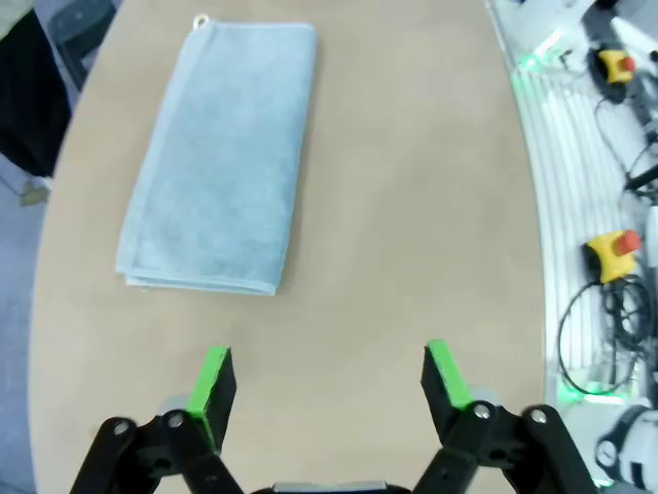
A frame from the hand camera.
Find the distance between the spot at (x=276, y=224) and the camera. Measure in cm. 37.6
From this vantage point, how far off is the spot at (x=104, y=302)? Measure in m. 0.346
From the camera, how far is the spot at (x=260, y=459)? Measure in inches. 12.9
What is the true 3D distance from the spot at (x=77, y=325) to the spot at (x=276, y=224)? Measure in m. 0.247
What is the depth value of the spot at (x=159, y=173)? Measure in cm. 37.9
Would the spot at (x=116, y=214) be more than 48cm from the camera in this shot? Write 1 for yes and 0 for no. 0
